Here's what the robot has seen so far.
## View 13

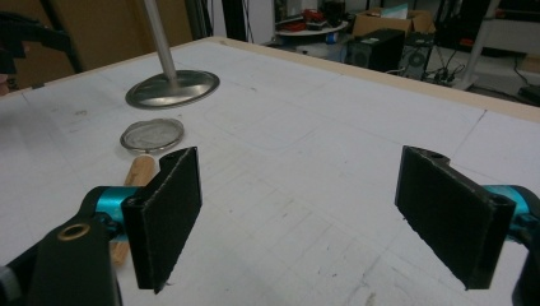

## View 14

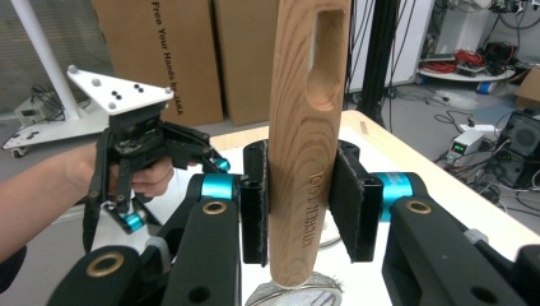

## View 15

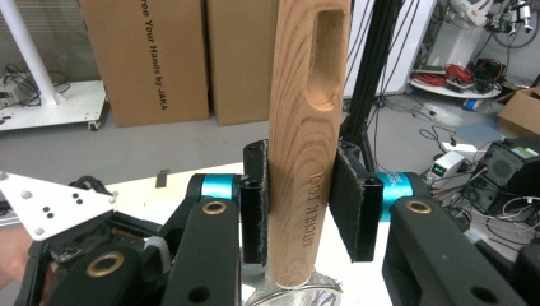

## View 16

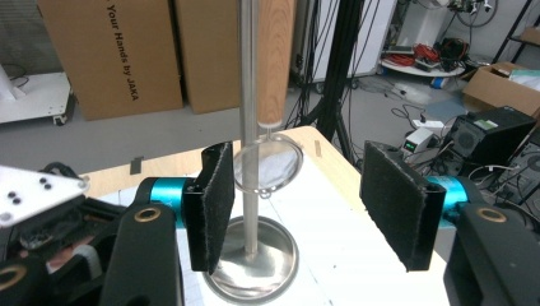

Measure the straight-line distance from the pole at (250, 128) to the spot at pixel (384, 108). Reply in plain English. The direct distance between the pole at (250, 128) and the spot at pixel (384, 108) works out to 215.2 centimeters.
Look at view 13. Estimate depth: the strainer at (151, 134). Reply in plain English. The camera depth at the strainer at (151, 134) is 33.6 centimeters.
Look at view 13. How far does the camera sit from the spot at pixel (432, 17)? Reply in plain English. The spot at pixel (432, 17) is at a depth of 265.8 centimeters.
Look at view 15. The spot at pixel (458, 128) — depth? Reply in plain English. The depth of the spot at pixel (458, 128) is 216.8 centimeters.
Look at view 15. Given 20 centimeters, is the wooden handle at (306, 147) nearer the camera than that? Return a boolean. true
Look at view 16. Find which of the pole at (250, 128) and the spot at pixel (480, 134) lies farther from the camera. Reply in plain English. Checking the pole at (250, 128) against the spot at pixel (480, 134), the farther from the camera turns out to be the spot at pixel (480, 134).
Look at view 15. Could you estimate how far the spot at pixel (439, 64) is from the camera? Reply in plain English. The spot at pixel (439, 64) lies at roughly 264.6 centimeters from the camera.
